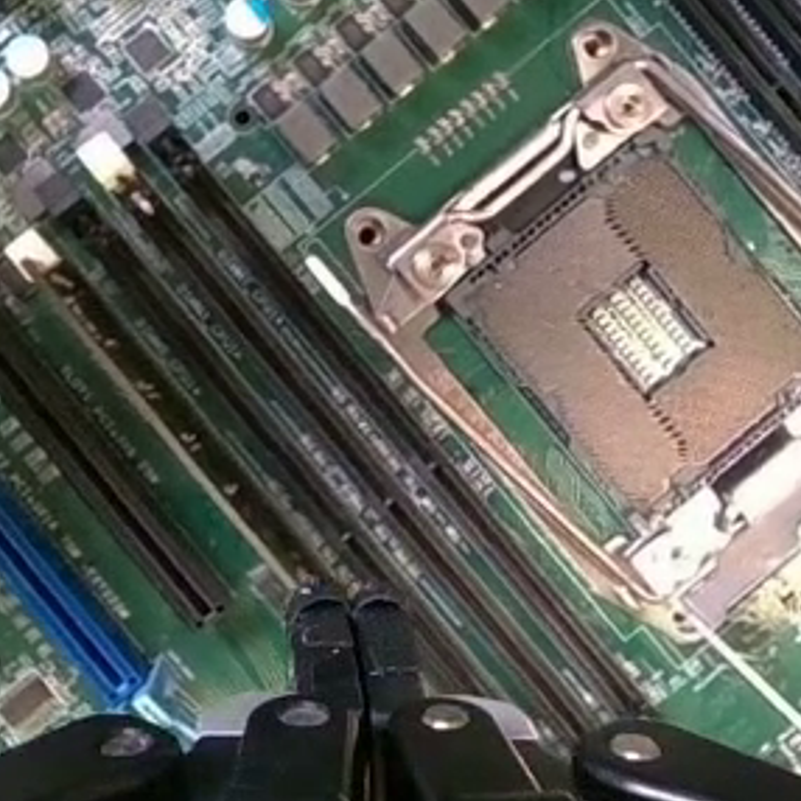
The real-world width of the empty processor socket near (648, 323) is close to 5.8 cm.
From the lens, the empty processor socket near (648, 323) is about 20.9 cm away.
